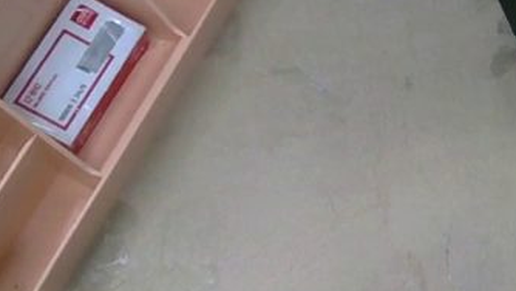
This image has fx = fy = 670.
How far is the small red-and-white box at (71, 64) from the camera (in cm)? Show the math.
True size ≈ 4.0 cm
Opposite edges: (41, 44), (115, 94)
Size in pixels = √((115 − 41)² + (94 − 44)²) = 89 px
Distance from the camera = focal length × true size / size in pixels = 670 × 4.0 / 89 = 30.1 cm
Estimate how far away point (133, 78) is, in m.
0.33
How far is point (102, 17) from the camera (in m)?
0.31
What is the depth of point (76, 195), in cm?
31.9
